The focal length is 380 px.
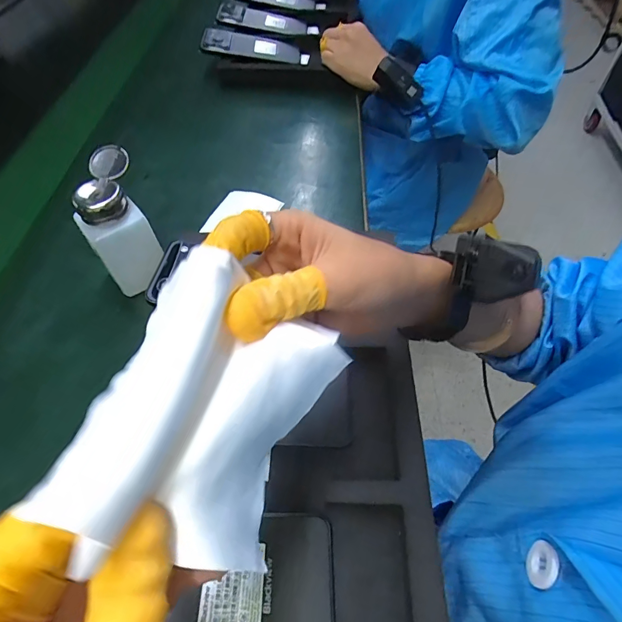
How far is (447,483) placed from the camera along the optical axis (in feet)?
1.230

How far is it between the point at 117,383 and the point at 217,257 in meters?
0.057

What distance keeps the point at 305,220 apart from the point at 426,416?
1.077 meters

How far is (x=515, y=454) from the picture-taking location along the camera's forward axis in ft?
0.846

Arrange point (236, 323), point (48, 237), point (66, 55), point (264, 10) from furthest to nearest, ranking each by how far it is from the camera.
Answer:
point (66, 55) → point (264, 10) → point (48, 237) → point (236, 323)

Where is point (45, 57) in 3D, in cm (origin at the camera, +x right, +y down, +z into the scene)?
(-91.9, -87.9, 131.9)

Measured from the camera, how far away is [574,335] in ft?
0.878

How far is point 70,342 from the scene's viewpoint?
1.168 ft

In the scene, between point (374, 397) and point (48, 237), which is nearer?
point (374, 397)

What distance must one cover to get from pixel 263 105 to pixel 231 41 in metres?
0.137

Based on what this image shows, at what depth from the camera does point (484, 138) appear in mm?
561

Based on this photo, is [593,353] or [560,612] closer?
[560,612]

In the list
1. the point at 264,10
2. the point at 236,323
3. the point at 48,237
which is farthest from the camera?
the point at 264,10

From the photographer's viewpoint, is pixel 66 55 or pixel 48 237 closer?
pixel 48 237

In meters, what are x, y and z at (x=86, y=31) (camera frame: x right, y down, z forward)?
(-0.776, -0.966, 1.316)

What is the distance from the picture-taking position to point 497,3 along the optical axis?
1.565ft

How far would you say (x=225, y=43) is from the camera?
0.647 m

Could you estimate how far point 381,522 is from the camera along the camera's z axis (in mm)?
265

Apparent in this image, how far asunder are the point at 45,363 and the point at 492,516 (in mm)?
379

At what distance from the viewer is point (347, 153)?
50.9 centimetres

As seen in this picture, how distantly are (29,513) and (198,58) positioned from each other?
0.765 m

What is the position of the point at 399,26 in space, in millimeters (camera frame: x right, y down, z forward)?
(144, -459, 616)

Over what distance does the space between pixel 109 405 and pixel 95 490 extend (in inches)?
1.03
